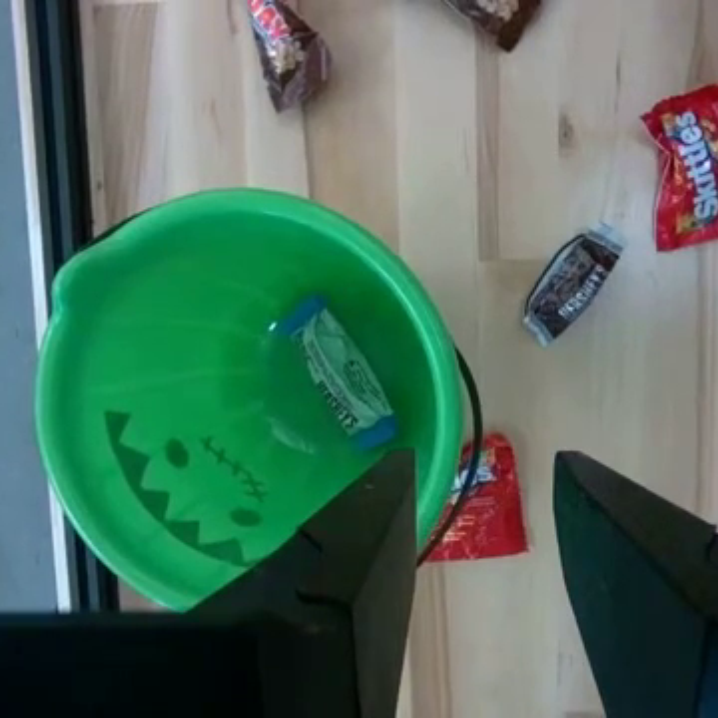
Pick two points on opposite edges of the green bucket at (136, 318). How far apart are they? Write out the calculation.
Real size ≈ 16.9 cm
Edge pixels: (38, 437), (452, 338)
Size in pixels = sqrt((452 - 38)^2 + (437 - 338)^2) = 426 px
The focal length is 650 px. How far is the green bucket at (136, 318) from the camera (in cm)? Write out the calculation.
Distance = focal length * real size / size in pixels = 650 * 16.9 / 426 = 25.8 cm
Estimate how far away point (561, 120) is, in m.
0.347
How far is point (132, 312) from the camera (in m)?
0.275
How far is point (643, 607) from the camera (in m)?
0.072
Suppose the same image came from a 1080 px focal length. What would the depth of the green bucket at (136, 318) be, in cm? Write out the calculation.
Distance = focal length * real size / size in pixels = 1080 * 16.9 / 426 = 42.8 cm
